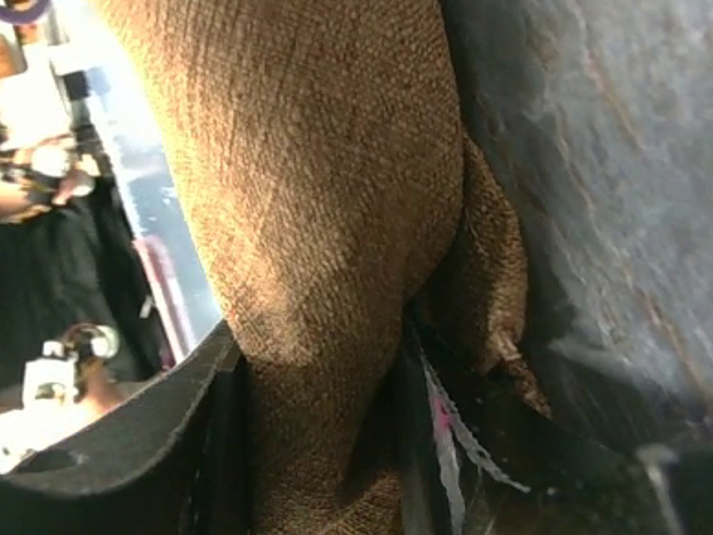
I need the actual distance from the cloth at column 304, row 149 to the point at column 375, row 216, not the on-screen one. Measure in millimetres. 14
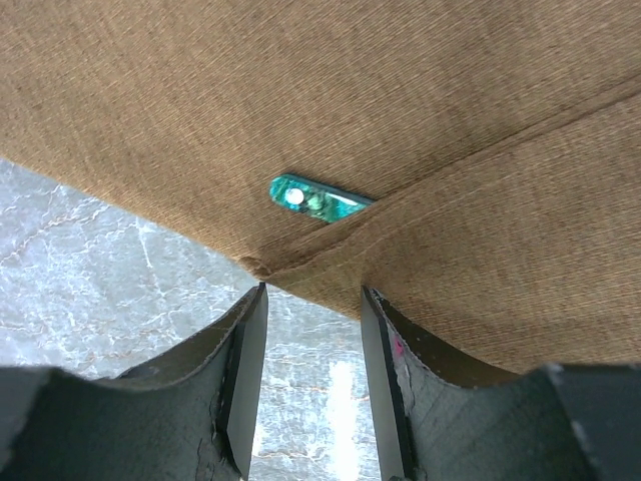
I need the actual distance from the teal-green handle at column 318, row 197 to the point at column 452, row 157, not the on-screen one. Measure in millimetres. 50
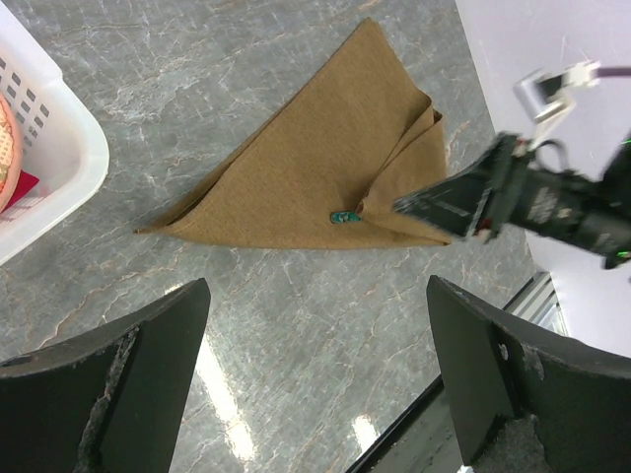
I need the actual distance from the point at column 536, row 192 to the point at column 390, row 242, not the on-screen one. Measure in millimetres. 217
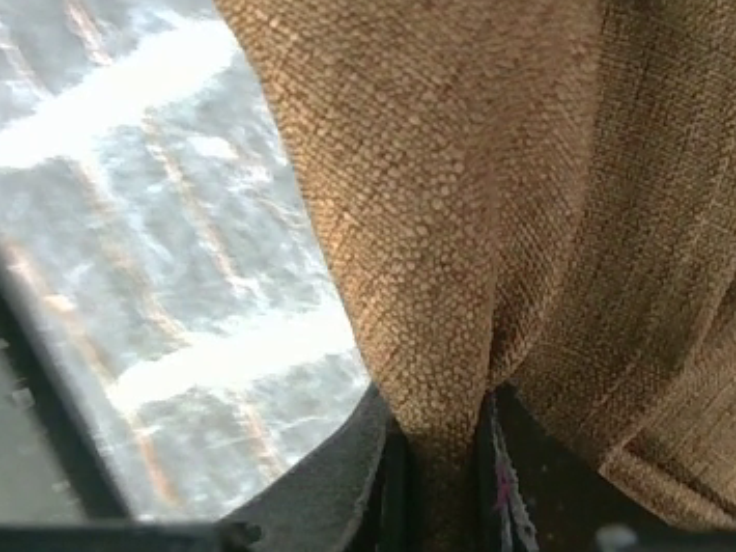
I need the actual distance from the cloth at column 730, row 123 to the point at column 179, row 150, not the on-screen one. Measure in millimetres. 120
